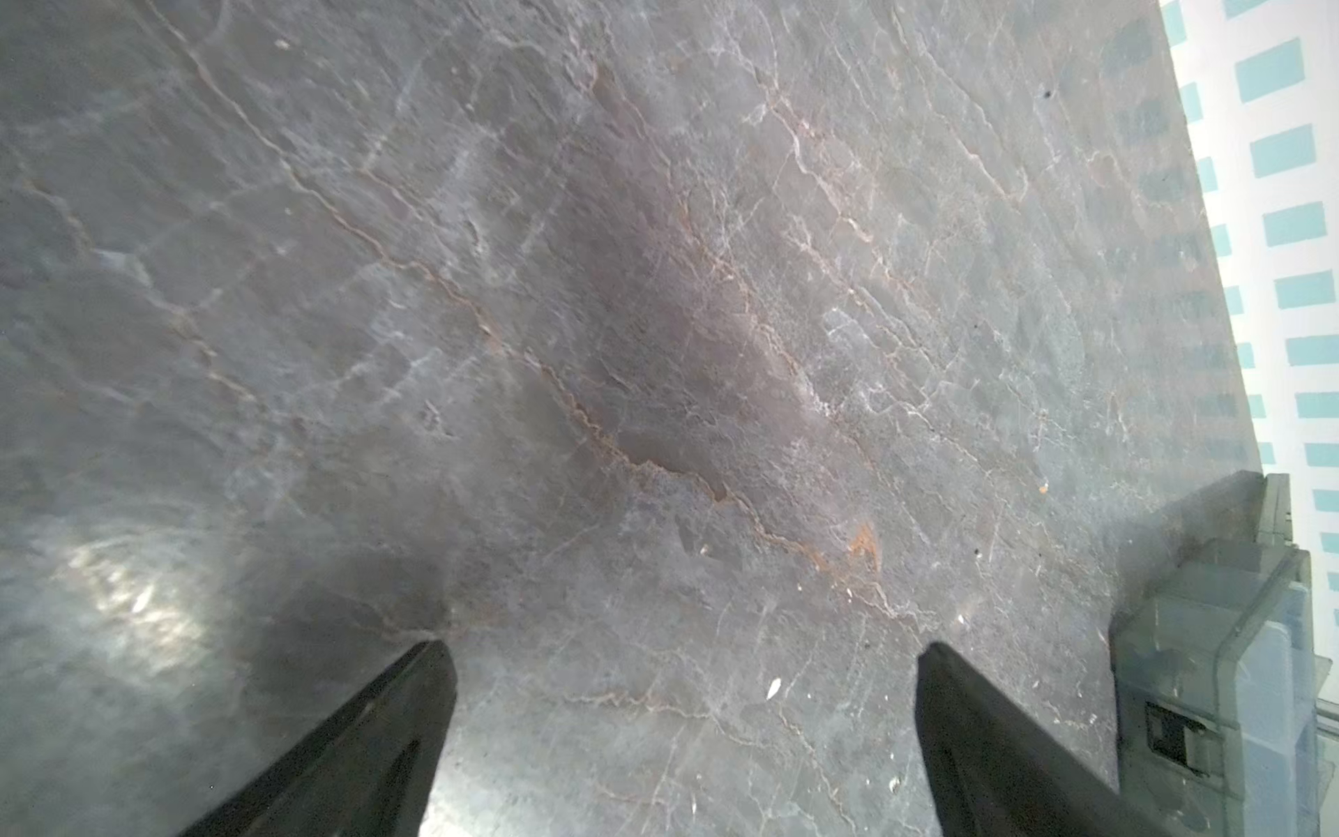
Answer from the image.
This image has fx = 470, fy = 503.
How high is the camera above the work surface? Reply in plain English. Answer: It's 12.0 centimeters up.
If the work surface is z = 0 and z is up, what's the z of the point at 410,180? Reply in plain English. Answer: Its height is 0.0 centimeters.
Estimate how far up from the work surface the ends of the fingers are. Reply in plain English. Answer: I'd estimate 3.7 centimeters.
